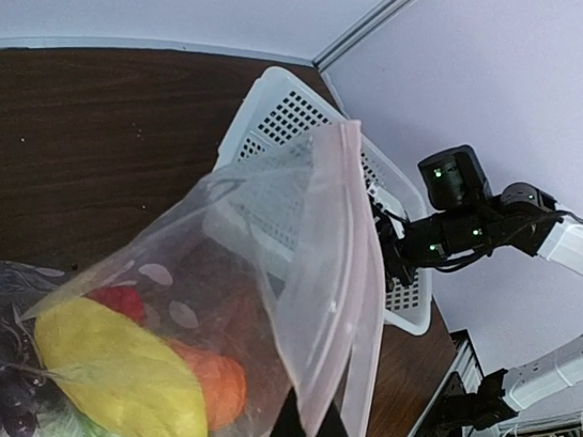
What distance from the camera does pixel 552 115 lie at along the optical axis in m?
0.516

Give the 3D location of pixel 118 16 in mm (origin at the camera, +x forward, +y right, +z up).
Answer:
(398, -238, 272)

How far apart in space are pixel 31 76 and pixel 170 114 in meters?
0.188

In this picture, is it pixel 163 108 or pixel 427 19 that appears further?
pixel 427 19

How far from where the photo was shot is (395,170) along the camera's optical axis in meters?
0.559

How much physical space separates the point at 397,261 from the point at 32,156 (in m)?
0.430

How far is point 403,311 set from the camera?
473mm

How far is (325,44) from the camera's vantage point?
0.727 m

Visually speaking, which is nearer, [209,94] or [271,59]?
[209,94]

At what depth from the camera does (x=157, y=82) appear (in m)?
0.444

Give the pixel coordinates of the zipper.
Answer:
(346, 301)

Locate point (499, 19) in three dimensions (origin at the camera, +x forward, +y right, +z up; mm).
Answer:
(531, 389, 377)

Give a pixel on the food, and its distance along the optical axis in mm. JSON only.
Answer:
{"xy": [126, 376], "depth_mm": 165}

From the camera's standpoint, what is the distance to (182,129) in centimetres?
44.3

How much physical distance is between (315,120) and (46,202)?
14.47 inches

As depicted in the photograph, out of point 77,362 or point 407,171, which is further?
point 407,171

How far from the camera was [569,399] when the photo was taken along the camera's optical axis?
0.574 m

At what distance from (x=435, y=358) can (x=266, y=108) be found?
21.27 inches

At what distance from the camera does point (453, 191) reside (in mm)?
377
